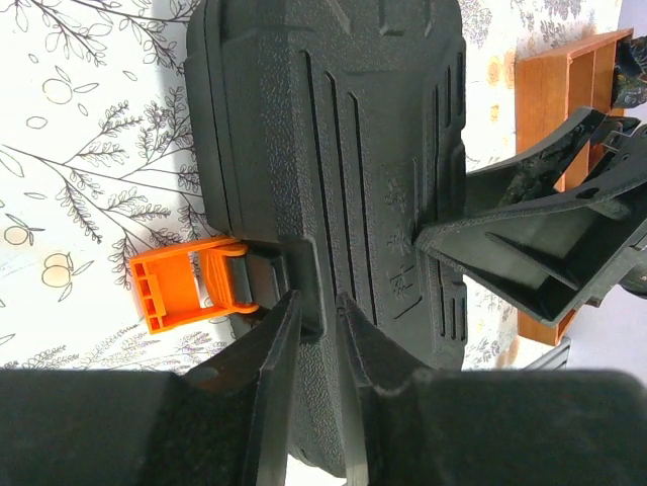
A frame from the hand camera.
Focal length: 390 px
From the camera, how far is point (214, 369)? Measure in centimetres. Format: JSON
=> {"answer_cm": 7.6}
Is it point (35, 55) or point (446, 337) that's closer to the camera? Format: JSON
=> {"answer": "point (35, 55)"}
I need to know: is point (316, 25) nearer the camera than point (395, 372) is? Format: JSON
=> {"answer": false}
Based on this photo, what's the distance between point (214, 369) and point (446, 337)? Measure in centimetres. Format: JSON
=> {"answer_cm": 19.7}
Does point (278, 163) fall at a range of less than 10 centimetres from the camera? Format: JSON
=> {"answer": false}
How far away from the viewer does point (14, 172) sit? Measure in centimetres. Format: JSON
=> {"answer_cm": 13.7}
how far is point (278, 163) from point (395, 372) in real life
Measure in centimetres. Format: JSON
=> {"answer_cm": 9.1}
